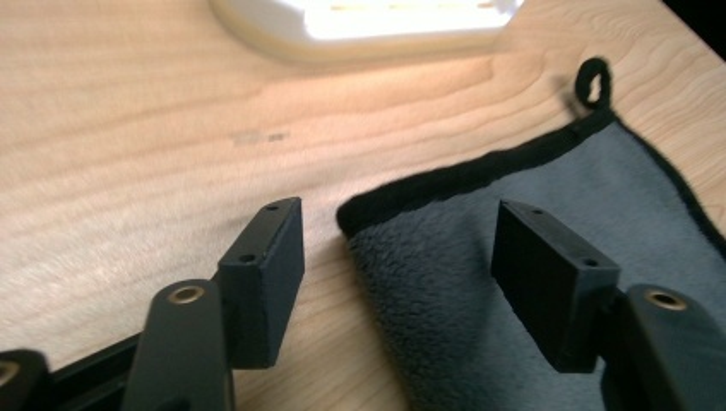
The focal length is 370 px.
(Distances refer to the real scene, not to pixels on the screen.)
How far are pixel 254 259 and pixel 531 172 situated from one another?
13.6 cm

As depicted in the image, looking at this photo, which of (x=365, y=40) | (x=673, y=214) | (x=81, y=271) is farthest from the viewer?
(x=673, y=214)

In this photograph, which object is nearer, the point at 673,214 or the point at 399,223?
the point at 399,223

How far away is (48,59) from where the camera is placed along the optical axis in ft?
0.373

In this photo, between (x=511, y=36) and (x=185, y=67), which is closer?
(x=185, y=67)

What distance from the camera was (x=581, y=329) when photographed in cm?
7.0

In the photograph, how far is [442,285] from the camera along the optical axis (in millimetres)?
101

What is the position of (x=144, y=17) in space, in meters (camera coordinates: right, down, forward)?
(-0.080, -0.069, 0.134)

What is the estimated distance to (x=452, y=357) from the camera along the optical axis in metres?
0.093

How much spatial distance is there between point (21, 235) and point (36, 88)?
0.047 m

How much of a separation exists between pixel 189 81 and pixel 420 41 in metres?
0.104

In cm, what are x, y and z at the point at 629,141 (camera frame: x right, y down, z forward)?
(14.1, -3.4, 19.6)

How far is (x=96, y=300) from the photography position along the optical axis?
0.089 meters

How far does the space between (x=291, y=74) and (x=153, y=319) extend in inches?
4.48

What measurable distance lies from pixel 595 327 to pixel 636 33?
350 millimetres

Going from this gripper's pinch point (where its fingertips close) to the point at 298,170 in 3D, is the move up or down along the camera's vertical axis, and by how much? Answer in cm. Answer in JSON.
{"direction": "up", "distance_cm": 2.0}

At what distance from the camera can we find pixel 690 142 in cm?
24.6

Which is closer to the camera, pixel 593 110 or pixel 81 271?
pixel 81 271

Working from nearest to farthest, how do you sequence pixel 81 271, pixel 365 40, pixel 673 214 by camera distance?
pixel 81 271 → pixel 365 40 → pixel 673 214

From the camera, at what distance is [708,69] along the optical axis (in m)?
0.332

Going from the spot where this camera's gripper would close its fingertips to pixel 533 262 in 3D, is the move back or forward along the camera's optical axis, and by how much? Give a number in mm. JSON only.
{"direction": "back", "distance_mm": 30}

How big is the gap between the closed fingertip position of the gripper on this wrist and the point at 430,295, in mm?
24

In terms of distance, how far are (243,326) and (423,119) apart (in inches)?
4.80

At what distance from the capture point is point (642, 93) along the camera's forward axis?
258 mm

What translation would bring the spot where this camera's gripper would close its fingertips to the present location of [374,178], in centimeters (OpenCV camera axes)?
(-0.6, -1.7, 2.4)

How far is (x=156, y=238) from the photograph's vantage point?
100mm

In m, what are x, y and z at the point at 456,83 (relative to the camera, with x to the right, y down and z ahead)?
(0.046, -0.061, 0.184)
